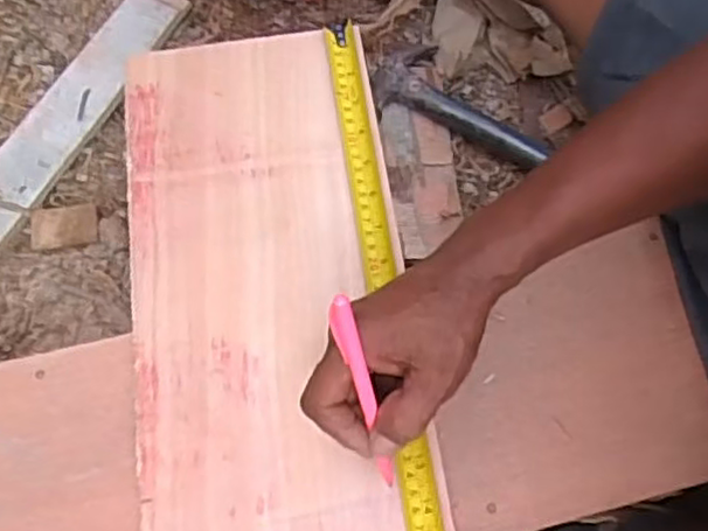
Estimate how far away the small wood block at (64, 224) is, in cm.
69.3
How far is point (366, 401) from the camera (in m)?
0.429
